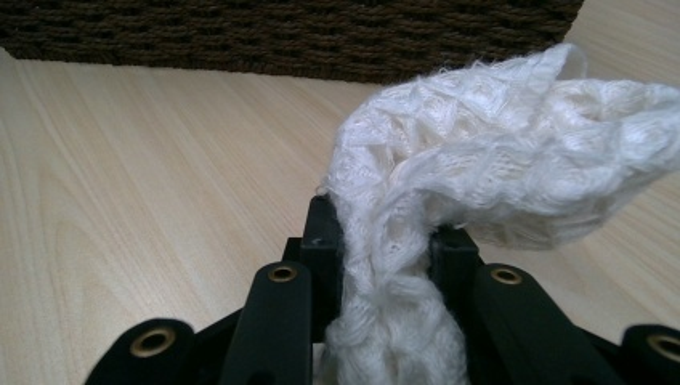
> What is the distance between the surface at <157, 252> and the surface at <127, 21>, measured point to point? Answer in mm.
153 mm
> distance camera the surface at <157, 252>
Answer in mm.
166 mm
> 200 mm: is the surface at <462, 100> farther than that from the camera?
no
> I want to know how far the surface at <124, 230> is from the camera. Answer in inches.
6.8 in
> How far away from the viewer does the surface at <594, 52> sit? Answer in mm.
253 mm
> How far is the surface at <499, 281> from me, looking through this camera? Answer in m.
0.067 m
